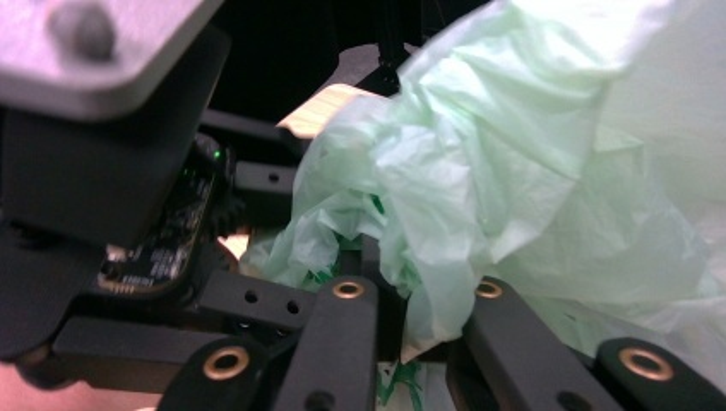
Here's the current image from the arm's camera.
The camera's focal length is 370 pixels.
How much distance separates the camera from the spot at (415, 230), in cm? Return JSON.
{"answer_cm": 7.3}

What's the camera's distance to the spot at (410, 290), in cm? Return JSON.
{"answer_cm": 7.9}

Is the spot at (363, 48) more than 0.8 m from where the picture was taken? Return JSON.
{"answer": true}

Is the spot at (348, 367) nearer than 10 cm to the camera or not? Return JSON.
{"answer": true}

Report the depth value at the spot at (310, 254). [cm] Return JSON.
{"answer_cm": 11.0}

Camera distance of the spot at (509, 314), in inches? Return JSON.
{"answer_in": 2.7}

